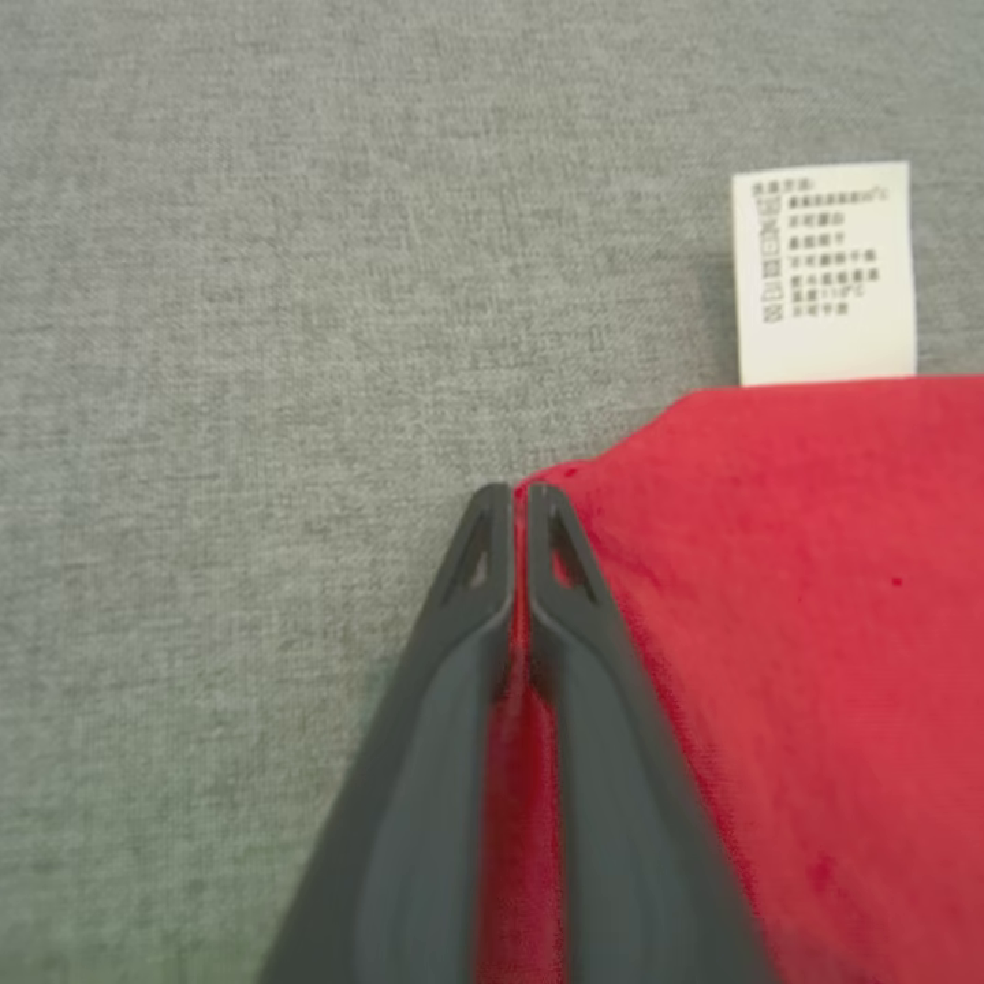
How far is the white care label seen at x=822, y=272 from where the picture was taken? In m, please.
0.102 m, roughly.
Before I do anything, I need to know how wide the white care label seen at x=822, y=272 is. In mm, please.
Best guess: 27 mm.
